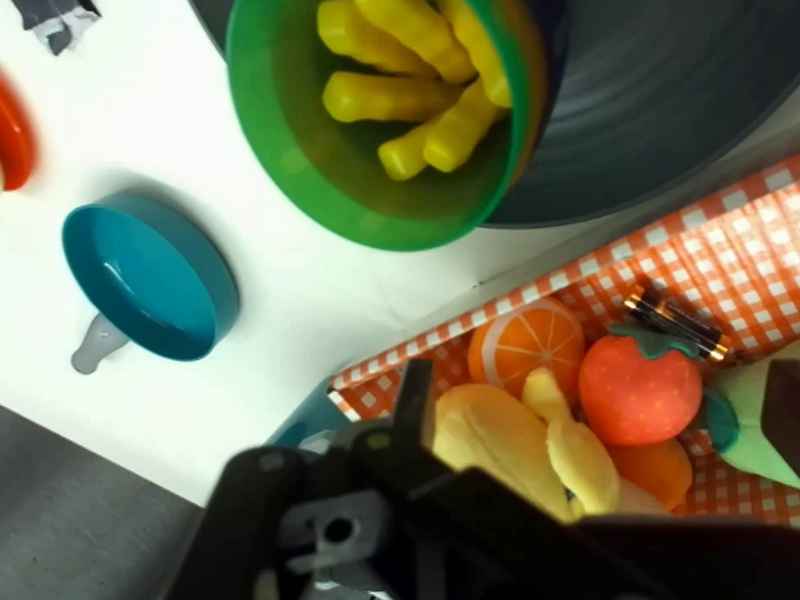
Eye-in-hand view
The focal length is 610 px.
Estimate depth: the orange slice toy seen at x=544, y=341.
roughly 26.6 centimeters
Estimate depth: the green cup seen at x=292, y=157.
roughly 17.2 centimeters
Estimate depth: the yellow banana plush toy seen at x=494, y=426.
roughly 24.0 centimeters
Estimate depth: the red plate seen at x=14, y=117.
roughly 36.4 centimeters
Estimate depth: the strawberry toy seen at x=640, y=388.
roughly 24.8 centimeters
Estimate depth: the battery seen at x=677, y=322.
roughly 26.5 centimeters
